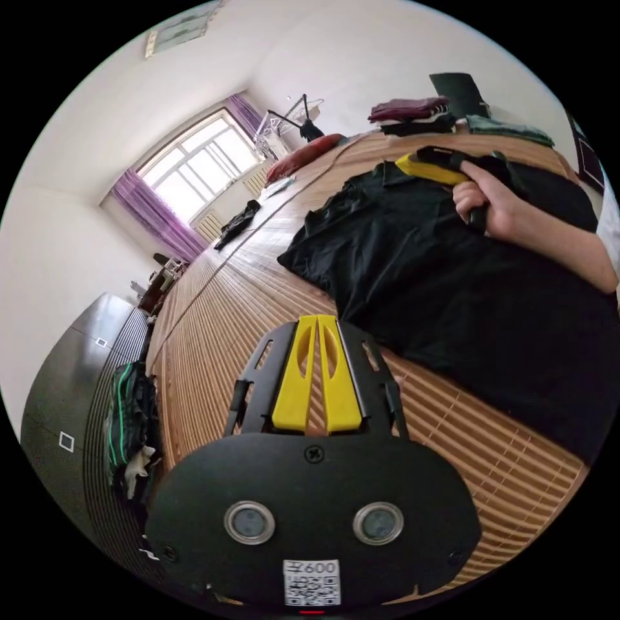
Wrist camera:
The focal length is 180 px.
<question>quick q: point <408, 325> under 11 centimeters from the cam? Reply YES or NO.</question>
<answer>NO.</answer>
<question>How far into the scene is point <347, 257>, counting from the camera?</question>
<answer>37.9 centimeters.</answer>
<question>Estimate how far from the lens point <345, 241> is.</question>
<answer>41.2 centimeters.</answer>
<question>At what distance from the camera does point <217, 225> appear?</question>
<answer>421.6 centimeters.</answer>
<question>Measure the straight-line distance from point <408, 325> to point <327, 258>.</question>
<answer>24.9 centimeters.</answer>
